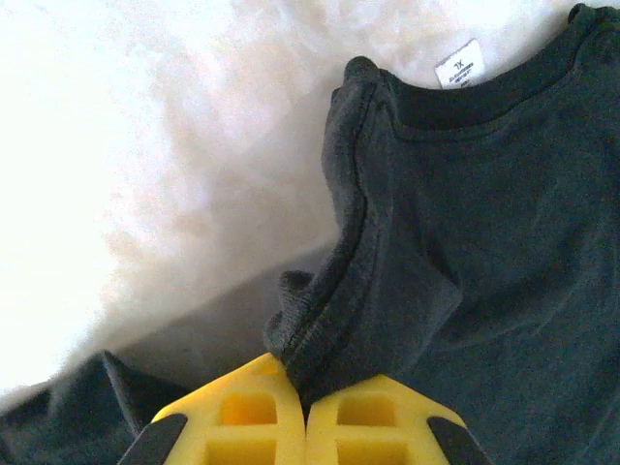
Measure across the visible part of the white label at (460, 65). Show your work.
True size ~ 2.0 cm
Opposite edges: (452, 54), (474, 84)
Size in pixels = sqrt((474 - 452)**2 + (84 - 54)**2) = 37 px
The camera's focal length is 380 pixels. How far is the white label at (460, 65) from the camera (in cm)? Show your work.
Distance from the camera = focal length * true size / size in pixels = 380 * 2.0 / 37 = 20.5 cm
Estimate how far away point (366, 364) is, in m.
0.077
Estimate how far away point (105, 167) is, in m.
0.140
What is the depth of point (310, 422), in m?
0.063
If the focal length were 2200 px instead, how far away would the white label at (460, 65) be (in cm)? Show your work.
Distance from the camera = focal length * true size / size in pixels = 2200 * 2.0 / 37 = 118.9 cm
